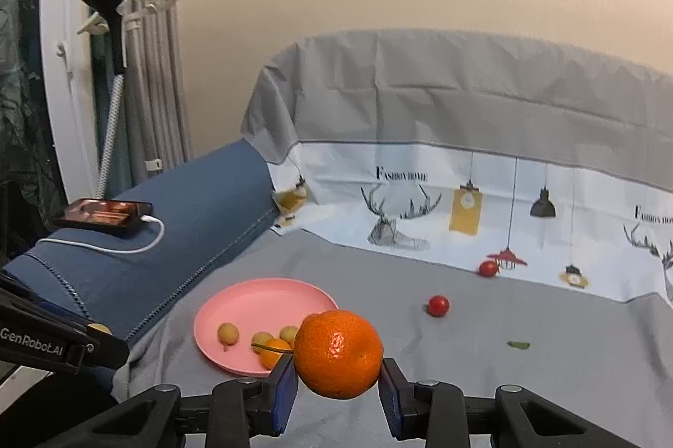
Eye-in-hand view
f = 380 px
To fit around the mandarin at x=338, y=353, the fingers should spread 3 centimetres.
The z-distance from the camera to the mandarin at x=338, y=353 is 13 centimetres.
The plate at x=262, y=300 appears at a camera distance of 55 centimetres.
